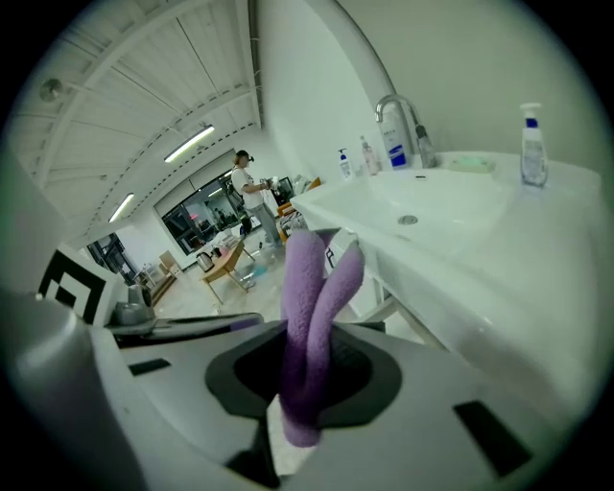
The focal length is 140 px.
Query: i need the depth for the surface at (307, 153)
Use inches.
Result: Close to 61.8in.
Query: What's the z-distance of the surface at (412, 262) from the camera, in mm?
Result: 106mm or so.
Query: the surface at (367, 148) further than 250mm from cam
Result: yes
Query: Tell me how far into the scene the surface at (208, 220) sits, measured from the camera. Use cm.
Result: The surface at (208, 220) sits about 397.5cm away.
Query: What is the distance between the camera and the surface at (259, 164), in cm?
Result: 356.6cm.
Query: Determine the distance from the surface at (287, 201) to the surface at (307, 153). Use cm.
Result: Around 245.9cm, point to point.
